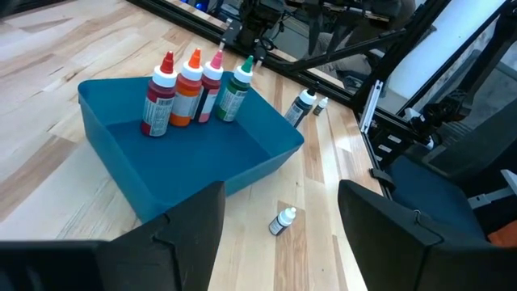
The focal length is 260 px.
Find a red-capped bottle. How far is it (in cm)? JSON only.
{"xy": [160, 89], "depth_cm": 31.7}
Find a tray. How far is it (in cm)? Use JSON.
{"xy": [162, 168], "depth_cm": 33.8}
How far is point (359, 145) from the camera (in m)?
0.634
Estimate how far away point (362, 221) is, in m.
0.085
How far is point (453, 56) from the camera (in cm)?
257.5
